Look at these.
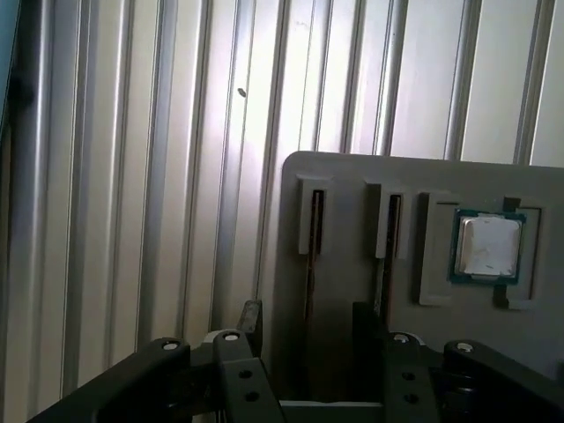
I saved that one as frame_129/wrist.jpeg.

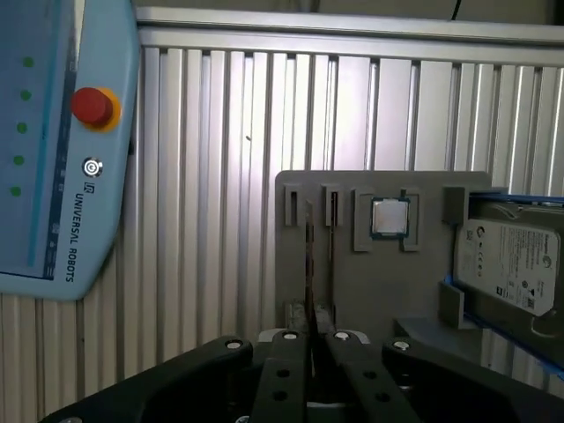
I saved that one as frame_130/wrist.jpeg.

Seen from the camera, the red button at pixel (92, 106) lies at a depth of 11 inches.
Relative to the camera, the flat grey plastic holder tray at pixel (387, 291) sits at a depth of 13 inches.
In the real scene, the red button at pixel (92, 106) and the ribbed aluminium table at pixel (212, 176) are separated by 4 inches, point to point.
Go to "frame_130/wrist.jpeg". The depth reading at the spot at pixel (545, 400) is 3 inches.
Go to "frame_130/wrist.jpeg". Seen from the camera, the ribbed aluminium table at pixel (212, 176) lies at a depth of 13 inches.
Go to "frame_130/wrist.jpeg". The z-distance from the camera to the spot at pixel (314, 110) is 13 inches.
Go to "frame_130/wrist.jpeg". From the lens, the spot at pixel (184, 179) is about 13 inches away.
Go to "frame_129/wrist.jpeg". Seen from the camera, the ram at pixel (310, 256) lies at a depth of 7 inches.
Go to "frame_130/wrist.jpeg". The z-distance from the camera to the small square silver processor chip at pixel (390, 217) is 13 inches.
